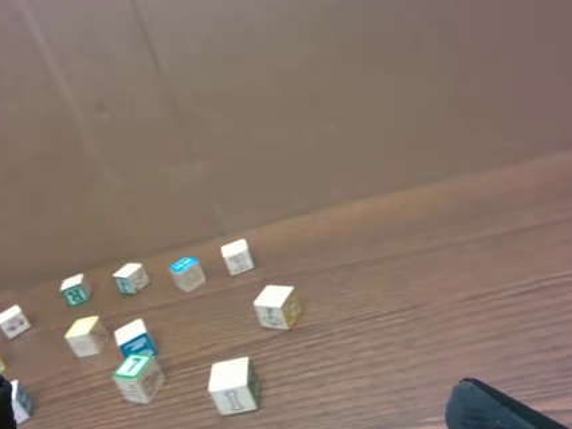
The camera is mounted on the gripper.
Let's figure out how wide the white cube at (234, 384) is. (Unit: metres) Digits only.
0.03

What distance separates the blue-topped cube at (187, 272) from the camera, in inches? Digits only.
21

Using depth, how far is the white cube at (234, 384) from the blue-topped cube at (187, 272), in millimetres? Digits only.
222

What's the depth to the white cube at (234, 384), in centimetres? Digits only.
33

